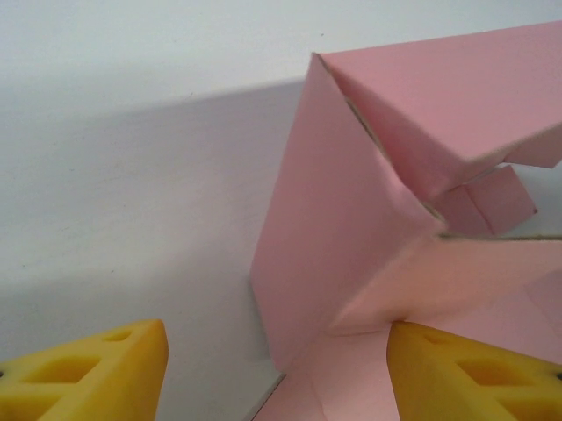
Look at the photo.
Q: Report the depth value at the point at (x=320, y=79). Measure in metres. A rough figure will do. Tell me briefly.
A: Estimated at 0.07 m.
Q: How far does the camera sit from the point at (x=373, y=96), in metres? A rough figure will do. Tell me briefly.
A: The camera is 0.06 m from the point at (x=373, y=96).
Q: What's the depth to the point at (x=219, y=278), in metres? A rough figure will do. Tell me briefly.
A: 0.15 m.
